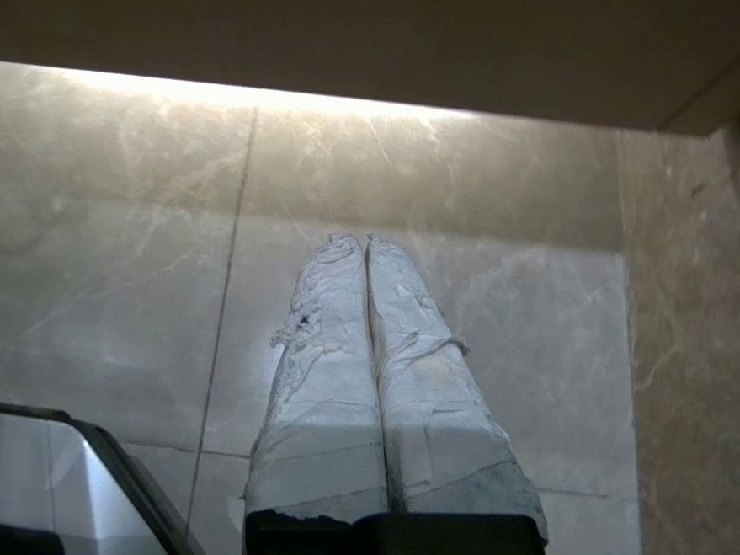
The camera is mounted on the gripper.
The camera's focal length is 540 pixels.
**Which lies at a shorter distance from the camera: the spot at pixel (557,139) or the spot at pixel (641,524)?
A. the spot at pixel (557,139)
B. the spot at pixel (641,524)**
B. the spot at pixel (641,524)

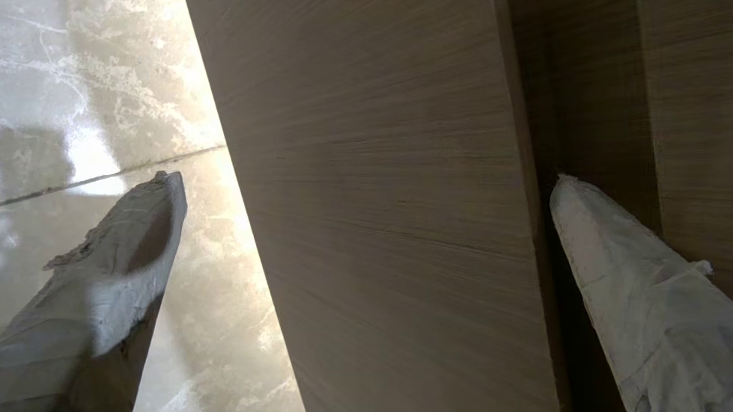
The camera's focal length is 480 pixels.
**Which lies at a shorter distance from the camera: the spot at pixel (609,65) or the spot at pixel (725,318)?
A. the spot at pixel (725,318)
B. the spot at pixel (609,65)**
A. the spot at pixel (725,318)

